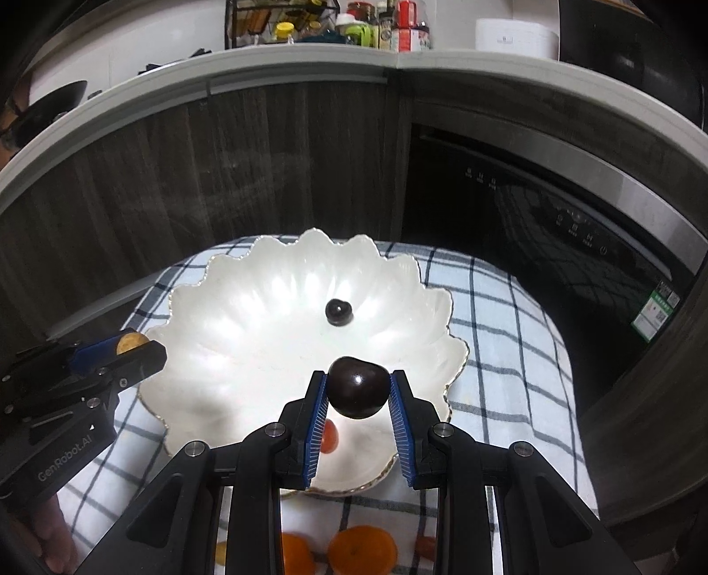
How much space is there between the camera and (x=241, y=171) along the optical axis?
0.43 m

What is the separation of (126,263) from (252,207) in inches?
11.59

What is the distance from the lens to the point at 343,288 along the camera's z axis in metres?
0.32

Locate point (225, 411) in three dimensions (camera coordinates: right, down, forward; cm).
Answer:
(-12.2, 9.8, 21.4)

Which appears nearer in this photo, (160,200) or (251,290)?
(251,290)

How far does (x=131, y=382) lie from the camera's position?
100 mm

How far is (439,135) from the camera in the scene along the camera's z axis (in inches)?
17.63

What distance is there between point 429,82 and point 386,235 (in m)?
0.43

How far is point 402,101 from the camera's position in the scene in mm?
476

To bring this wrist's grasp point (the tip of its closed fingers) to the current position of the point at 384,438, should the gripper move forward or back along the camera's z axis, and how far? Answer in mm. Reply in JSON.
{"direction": "forward", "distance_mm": 62}

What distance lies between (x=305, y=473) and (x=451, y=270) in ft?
1.16

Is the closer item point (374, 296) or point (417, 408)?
point (417, 408)

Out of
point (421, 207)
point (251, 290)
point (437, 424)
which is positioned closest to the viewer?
point (437, 424)

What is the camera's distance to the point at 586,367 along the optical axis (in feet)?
1.08

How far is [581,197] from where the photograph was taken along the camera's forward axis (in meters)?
0.27

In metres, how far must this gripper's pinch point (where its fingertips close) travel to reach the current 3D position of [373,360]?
0.14

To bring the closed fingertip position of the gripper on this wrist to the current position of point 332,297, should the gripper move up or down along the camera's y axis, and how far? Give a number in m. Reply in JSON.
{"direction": "up", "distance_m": 0.044}

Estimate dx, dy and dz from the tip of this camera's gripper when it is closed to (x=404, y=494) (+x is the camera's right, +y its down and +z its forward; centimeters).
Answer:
(3.5, 11.4, 4.5)

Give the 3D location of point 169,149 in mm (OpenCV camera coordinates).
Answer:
(-326, -266, 328)

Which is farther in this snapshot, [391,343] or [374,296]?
[374,296]

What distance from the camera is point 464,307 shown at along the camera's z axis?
1.049ft

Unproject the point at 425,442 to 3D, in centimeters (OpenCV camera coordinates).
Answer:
(2.1, 4.3, 7.5)

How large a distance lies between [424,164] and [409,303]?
39.6 cm

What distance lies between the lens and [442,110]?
1.331 ft

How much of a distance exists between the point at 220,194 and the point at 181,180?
8.6cm

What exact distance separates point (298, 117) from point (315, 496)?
564 millimetres

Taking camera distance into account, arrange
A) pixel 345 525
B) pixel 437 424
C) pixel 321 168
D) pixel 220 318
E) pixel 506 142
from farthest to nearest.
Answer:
pixel 321 168 > pixel 506 142 > pixel 220 318 > pixel 345 525 > pixel 437 424
